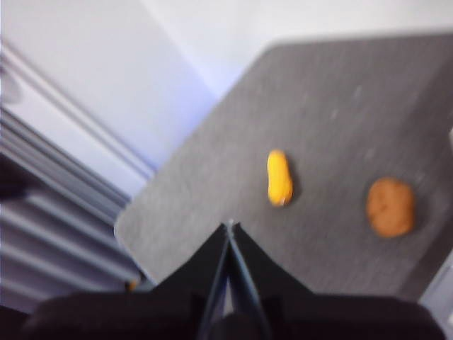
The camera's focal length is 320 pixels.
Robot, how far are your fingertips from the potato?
Roughly 38.1 centimetres.

